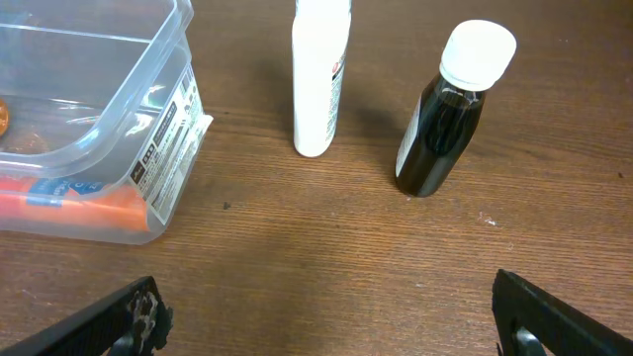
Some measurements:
Tell me how far it is between the white cap at column 478, row 55 and the white bottle at column 319, row 73. Report lengths in centimetres.
In the real scene, the white cap at column 478, row 55 and the white bottle at column 319, row 73 are separated by 8.1 cm, point to point.
Which is nearer in depth, pixel column 117, row 317 or pixel column 150, row 186?
Comparing pixel column 117, row 317 with pixel column 150, row 186, the nearer to the camera is pixel column 117, row 317.
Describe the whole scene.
A brown wooden surface holds a clear plastic bin on the left, a white bottle near the top middle and a dark bottle with a white cap to its right. The bin has a printed label on its side and something orange with a blue patch inside. Two black gripper fingers show at the bottom corners.
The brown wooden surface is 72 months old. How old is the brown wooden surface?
72 months
hey which is further back, the white bottle at column 319, row 73 or the white cap at column 478, row 55
Comparing the white cap at column 478, row 55 and the white bottle at column 319, row 73, the more distant object is the white bottle.
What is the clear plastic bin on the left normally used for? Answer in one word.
Storage
Is pixel column 476, row 201 less than 50 cm from the camera?
yes
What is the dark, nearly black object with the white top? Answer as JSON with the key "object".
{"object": "bottle"}
